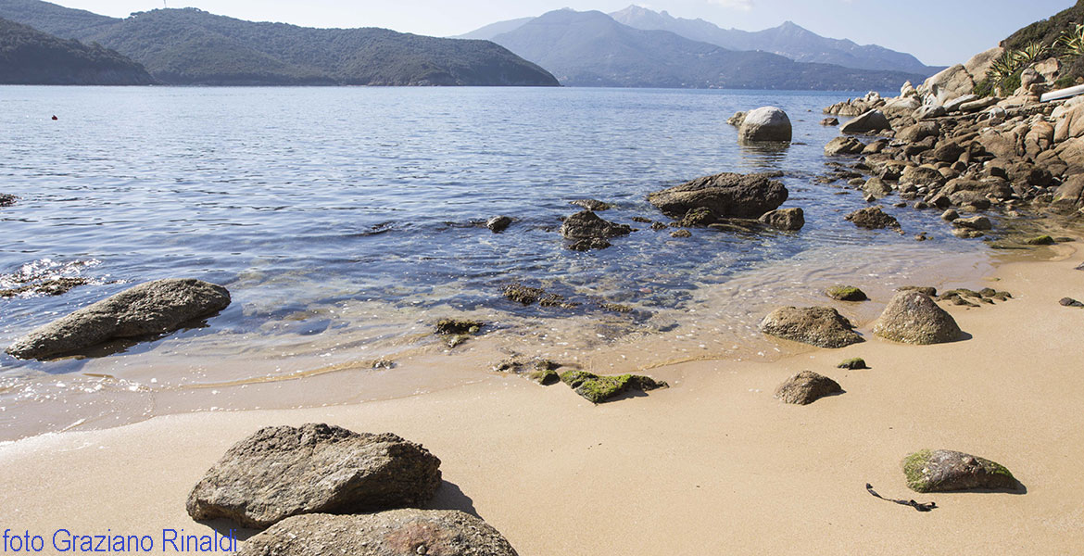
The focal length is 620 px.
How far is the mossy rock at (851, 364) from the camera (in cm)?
654.7
